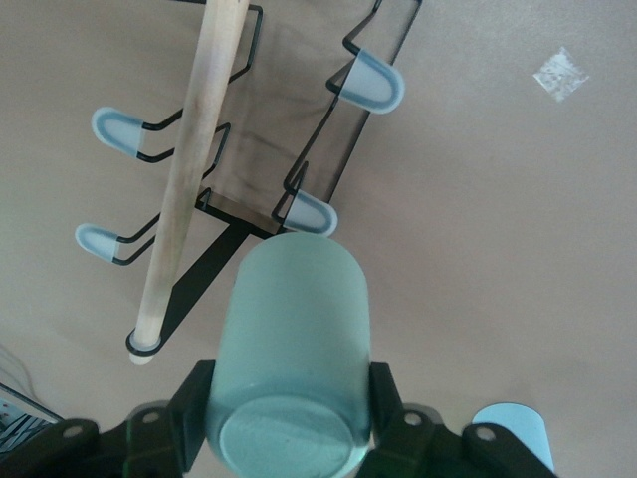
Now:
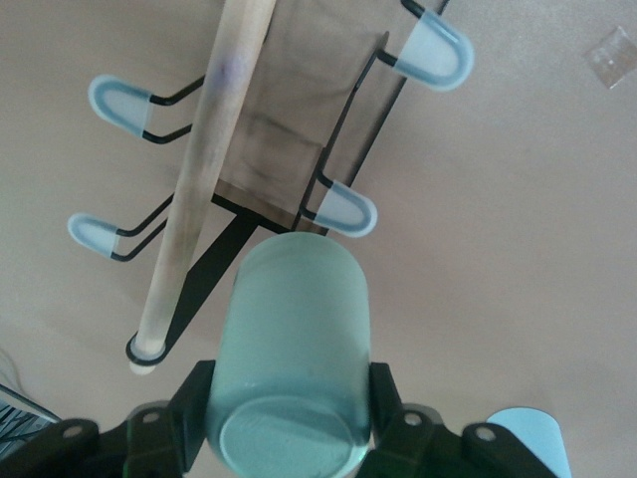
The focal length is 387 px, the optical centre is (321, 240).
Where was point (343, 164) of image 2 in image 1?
[325, 175]
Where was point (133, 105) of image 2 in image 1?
[129, 131]
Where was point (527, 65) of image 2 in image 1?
[484, 82]
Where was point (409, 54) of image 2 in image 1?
[351, 83]
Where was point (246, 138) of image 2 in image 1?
[236, 155]
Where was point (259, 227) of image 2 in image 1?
[250, 235]
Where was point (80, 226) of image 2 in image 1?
[85, 234]
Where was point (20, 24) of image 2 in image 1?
[34, 59]
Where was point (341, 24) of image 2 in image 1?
[317, 51]
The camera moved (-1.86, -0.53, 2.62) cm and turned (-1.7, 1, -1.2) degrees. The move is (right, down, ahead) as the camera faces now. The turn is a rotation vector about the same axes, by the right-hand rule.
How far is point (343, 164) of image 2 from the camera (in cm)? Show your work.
Match in image 1: (325, 175)
Lens distortion: small
Without the rotation = (325, 175) rotated by (1.7, -1, 1.2) degrees = (320, 163)
Shift in x = 320 - 343 = -23 px
Pixels from centre = 320 - 321 = -1 px
Depth = (focal length * move right - pixels from centre * move ahead) / shift = (387 * (-1.86) - (-1) * 2.62) / (-23) = (-719.82 - (-2.62)) / (-23) = -717.2 / (-23) = 31.2 cm
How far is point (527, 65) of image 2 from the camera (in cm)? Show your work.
Match in image 1: (484, 82)
Lens distortion: small
Without the rotation = (484, 82) rotated by (1.7, -1, 1.2) degrees = (481, 73)
Shift in x = 481 - 527 = -46 px
Pixels from centre = 481 - 321 = 160 px
Depth = (focal length * move right - pixels from centre * move ahead) / shift = (387 * (-1.86) - 160 * 2.62) / (-46) = (-719.82 - 419.2) / (-46) = -1139.02 / (-46) = 24.8 cm
